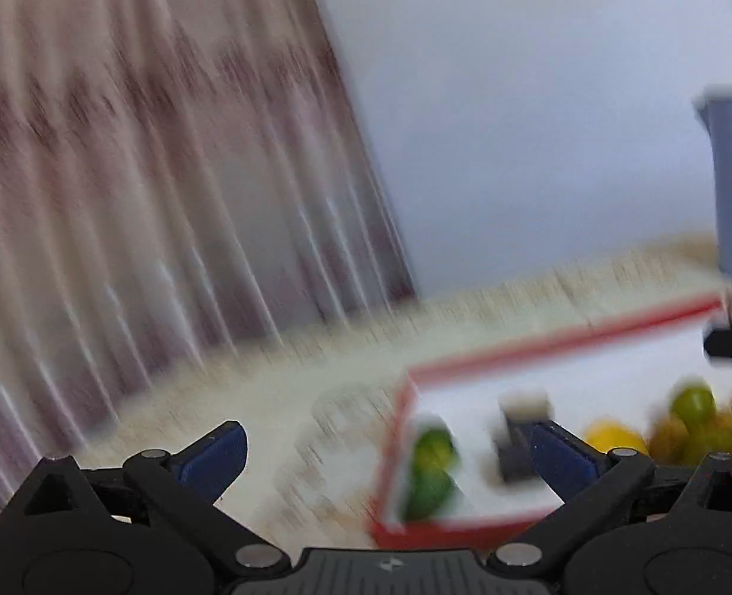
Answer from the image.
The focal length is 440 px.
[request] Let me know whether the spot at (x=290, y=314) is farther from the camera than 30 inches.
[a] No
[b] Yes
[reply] b
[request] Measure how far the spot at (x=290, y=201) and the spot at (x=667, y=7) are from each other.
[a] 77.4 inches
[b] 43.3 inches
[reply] b
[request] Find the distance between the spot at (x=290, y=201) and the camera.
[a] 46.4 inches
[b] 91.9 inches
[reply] a
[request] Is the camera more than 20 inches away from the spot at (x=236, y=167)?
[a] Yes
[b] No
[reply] a
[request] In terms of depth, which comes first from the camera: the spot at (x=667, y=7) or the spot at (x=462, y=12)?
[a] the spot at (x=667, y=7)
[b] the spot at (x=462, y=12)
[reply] a
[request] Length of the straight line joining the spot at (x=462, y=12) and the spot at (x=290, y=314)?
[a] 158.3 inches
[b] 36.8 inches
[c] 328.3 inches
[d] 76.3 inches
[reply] b
